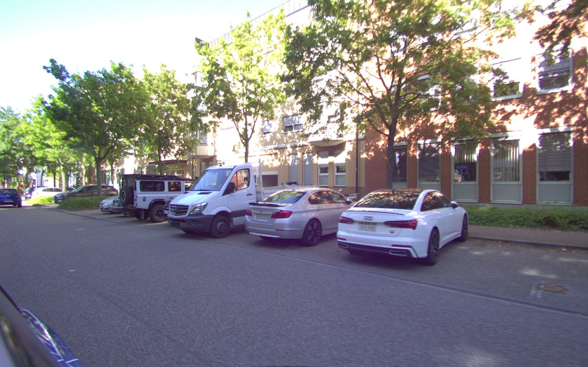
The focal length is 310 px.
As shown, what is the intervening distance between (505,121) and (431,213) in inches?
464

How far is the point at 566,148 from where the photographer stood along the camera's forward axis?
13.2m

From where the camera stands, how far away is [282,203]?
790 cm

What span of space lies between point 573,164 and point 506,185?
250 centimetres

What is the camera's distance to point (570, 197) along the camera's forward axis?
13106 mm

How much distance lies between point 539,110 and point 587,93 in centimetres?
162

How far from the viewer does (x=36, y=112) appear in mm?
28306

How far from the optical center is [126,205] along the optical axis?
507 inches

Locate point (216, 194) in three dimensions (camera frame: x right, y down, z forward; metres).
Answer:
(-2.20, 0.35, 9.15)

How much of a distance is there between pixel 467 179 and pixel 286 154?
12.4 metres

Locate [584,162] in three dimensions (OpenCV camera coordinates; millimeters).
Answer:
(12253, -802, 12696)

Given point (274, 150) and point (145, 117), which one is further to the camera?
point (274, 150)

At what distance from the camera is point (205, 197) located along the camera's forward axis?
357 inches

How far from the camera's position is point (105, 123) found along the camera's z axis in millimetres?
20790

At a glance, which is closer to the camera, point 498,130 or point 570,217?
point 570,217

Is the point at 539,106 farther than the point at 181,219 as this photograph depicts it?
Yes

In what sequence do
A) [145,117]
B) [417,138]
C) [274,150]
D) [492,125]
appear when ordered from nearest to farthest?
[492,125] → [417,138] → [145,117] → [274,150]

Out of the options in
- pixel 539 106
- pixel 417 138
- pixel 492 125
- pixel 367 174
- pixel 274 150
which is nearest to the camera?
pixel 539 106

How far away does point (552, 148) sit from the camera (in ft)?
44.2

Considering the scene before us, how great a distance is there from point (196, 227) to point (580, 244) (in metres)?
9.55

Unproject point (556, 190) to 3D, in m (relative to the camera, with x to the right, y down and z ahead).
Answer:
(11.72, 0.35, 13.40)

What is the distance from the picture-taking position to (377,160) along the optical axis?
18729 millimetres

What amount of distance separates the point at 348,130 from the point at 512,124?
7.61 meters
